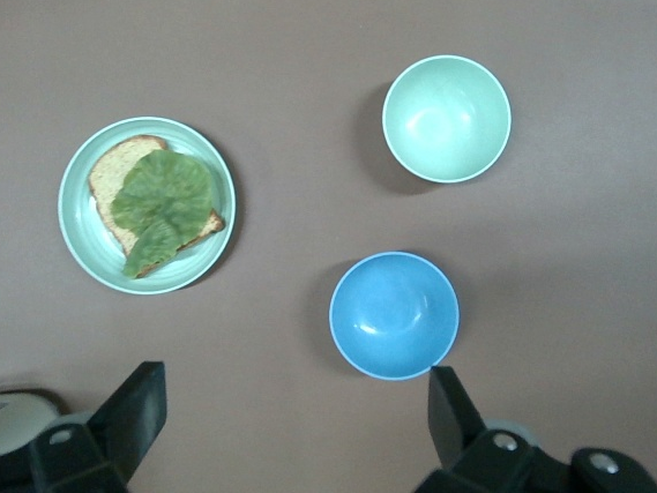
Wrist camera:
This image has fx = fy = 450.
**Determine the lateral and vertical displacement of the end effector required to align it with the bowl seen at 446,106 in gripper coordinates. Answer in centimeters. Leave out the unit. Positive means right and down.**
(+14.6, -16.1)

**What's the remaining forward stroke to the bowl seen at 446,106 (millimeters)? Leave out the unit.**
358

